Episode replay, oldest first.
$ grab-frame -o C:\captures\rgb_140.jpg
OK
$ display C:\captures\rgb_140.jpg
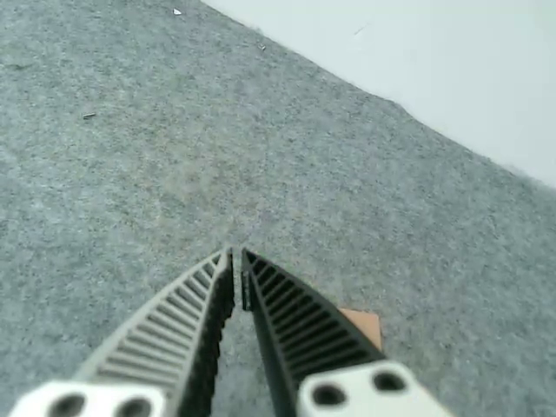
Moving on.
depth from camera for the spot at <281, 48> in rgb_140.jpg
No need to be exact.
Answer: around 418 millimetres
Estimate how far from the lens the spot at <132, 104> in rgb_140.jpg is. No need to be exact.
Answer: around 310 millimetres
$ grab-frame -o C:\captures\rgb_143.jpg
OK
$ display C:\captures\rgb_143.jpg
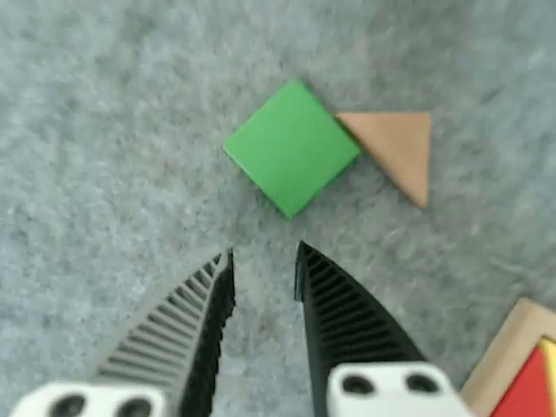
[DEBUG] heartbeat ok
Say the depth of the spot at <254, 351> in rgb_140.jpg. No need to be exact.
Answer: around 218 millimetres
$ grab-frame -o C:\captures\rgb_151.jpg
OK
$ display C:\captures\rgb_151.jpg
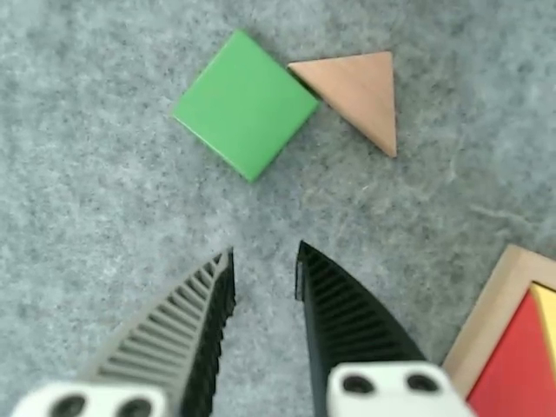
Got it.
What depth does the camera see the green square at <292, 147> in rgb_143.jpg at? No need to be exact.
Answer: around 135 millimetres
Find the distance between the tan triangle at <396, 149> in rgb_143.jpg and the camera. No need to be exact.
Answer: around 140 millimetres
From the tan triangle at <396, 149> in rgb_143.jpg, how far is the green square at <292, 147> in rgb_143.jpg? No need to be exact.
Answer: around 38 millimetres
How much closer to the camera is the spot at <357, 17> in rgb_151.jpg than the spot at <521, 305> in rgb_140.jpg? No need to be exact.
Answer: 152 millimetres
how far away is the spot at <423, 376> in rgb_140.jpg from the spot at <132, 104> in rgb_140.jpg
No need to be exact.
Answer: around 281 millimetres
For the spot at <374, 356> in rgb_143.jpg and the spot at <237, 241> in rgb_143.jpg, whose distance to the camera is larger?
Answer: the spot at <237, 241> in rgb_143.jpg
